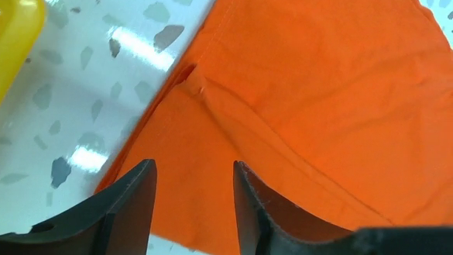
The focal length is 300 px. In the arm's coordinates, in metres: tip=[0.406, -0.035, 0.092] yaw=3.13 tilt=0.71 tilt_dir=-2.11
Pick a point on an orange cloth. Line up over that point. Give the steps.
Orange cloth: at (319, 84)
Going straight down, the gripper lands at: (153, 125)
Error right in the image ≈ 0.154 m
Error up in the image ≈ 0.022 m
Image right, in the arm's axes = (cos(yaw), sin(yaw)) = (cos(3.13), sin(3.13)) = (-1.000, 0.012)
Image up, in the arm's axes = (-sin(yaw), cos(yaw)) = (-0.012, -1.000)
Move = error right × image right + error up × image up = 0.154 × (-1.000, 0.012) + 0.022 × (-0.012, -1.000) = (-0.154, -0.020) m
Goal = tip + move = (0.406, -0.035) + (-0.154, -0.020) = (0.252, -0.055) m
Distance to move = √((-0.154)² + (-0.020)²) = 0.155 m
Lined up to begin with (within 0.02 m)? 0.155 ≥ 0.02, so no
